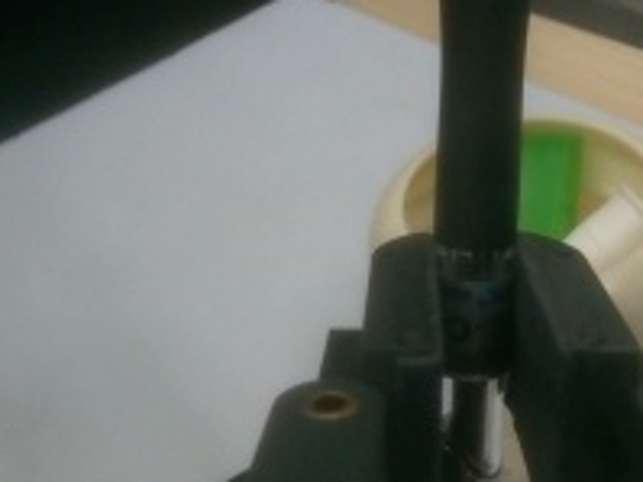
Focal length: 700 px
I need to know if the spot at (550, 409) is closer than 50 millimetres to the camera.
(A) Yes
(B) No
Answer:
(B) No
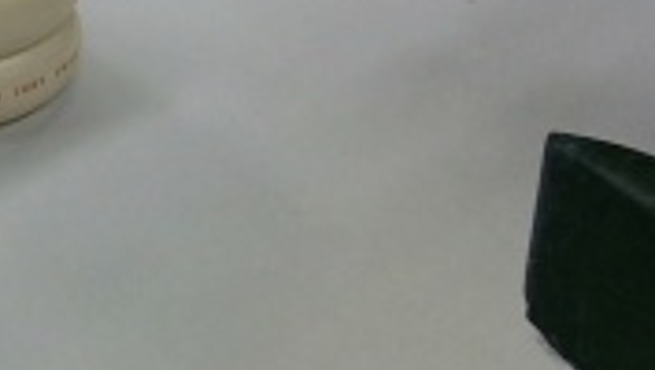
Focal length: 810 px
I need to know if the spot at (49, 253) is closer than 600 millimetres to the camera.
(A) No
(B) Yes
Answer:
(B) Yes
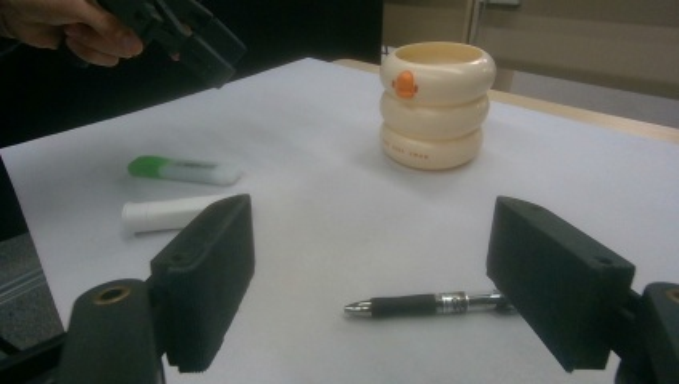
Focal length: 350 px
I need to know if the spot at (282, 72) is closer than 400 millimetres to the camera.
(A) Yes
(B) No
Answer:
(B) No
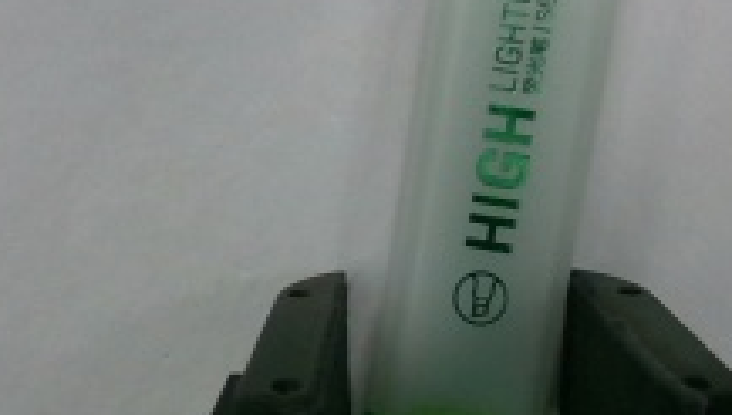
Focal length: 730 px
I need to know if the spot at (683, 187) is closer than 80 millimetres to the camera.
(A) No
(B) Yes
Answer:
(A) No
